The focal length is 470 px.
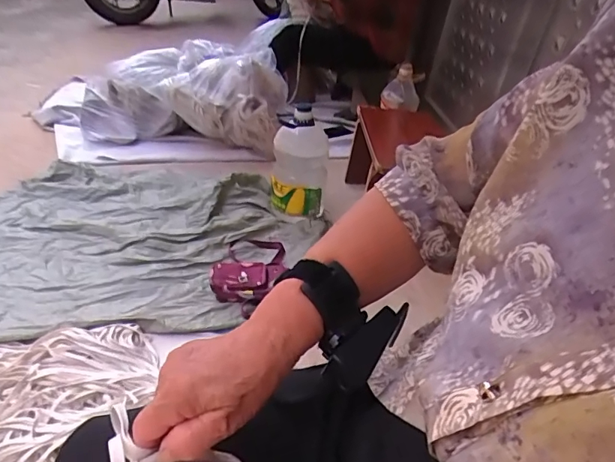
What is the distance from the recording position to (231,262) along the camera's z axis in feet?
3.897

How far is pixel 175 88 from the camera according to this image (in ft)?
6.311

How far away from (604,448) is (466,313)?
11.0cm

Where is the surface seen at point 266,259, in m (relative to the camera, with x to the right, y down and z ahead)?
(-0.112, 0.079, 1.293)

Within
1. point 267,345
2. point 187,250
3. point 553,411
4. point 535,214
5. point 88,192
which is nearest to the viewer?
point 553,411

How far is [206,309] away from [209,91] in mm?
1053

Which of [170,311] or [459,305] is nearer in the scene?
[459,305]

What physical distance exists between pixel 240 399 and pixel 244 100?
1.667 metres

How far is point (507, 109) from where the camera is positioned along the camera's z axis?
0.315 metres

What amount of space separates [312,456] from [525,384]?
0.238 metres

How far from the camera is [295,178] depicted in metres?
1.413

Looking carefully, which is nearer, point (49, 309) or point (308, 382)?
point (308, 382)

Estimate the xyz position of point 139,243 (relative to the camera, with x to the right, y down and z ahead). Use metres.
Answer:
(-0.451, 0.033, 1.258)

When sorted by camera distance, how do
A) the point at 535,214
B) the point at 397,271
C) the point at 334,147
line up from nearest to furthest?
the point at 535,214 → the point at 397,271 → the point at 334,147

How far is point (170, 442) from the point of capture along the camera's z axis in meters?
0.303

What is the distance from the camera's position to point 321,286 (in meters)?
0.339

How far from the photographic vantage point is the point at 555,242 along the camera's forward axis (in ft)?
0.733

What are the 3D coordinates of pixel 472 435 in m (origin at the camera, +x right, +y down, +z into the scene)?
(0.074, 0.091, 0.209)

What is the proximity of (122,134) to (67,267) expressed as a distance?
96.5 cm

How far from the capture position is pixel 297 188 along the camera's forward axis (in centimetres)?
136.5

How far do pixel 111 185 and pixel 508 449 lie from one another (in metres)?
1.623

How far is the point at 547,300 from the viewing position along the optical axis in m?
0.220
